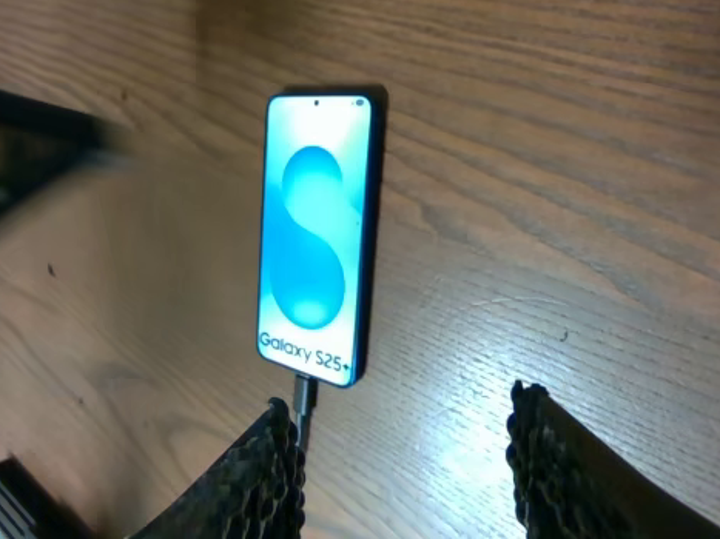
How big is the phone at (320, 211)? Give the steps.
Actual span: about 15.9 cm
Endpoints: (312, 376), (327, 89)
Span in pixels = sqrt((327 - 312)^2 + (376 - 89)^2) = 287 px
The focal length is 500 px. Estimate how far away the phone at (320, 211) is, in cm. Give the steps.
Distance = focal length * actual span / span in pixels = 500 * 15.9 / 287 = 27.7 cm
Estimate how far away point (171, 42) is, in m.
0.33
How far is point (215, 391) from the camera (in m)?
0.34
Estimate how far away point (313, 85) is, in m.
0.27
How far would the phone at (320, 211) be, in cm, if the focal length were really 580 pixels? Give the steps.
Distance = focal length * actual span / span in pixels = 580 * 15.9 / 287 = 32.1 cm
